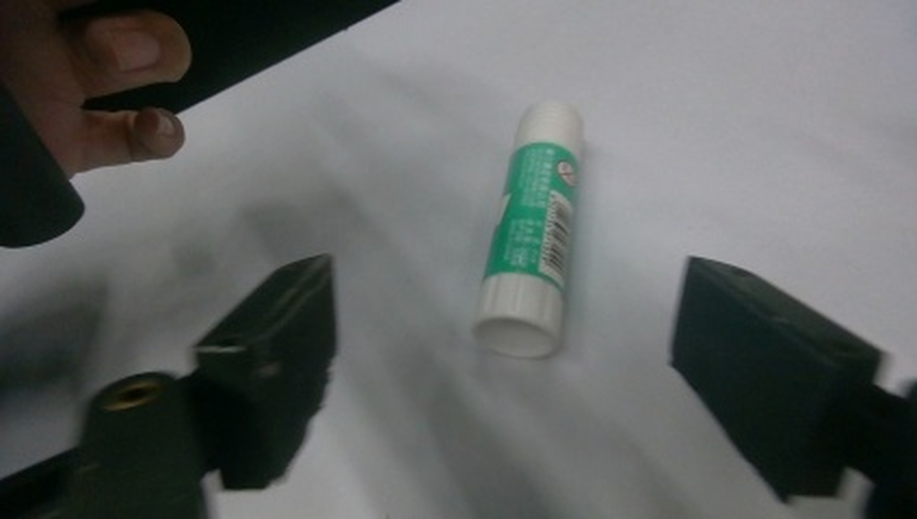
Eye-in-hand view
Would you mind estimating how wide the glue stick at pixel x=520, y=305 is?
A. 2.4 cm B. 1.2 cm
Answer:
A.
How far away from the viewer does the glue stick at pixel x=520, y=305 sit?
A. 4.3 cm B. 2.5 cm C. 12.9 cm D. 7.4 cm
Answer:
C.
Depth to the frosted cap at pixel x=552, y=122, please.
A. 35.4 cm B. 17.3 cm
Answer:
B.
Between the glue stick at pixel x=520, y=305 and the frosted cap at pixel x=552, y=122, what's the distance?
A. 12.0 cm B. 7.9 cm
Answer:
B.
